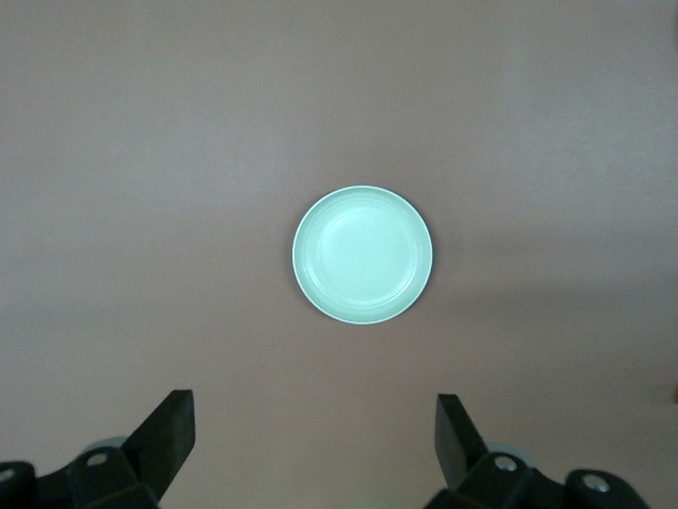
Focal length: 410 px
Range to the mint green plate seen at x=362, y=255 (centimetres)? 60.8 centimeters
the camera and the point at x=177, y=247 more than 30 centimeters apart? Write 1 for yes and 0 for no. 1
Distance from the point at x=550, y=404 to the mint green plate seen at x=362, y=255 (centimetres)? 37.7 centimeters
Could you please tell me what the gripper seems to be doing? Possibly approaching a dish
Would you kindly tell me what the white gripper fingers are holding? The gripper fingers are actually black, and they don't appear to be holding anything.
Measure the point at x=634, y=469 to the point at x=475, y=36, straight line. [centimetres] 70.4 centimeters
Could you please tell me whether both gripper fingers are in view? Yes, both are visible.
